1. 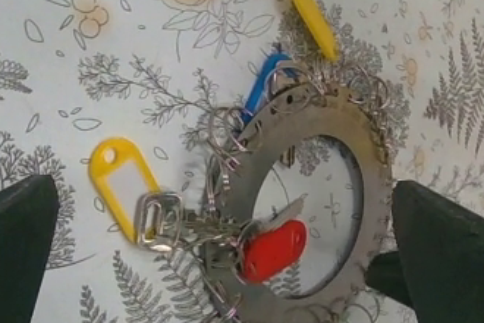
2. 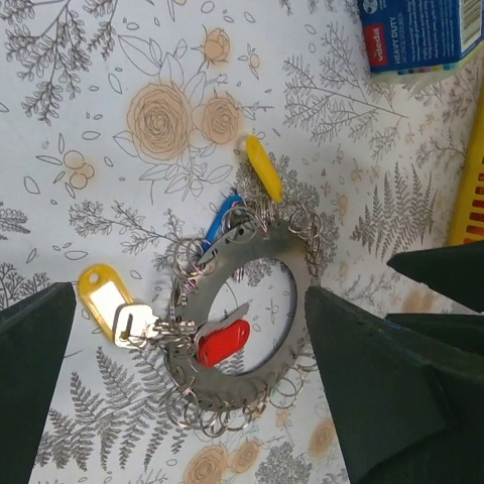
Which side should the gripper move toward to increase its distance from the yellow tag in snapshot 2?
right
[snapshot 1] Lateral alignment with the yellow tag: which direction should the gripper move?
left
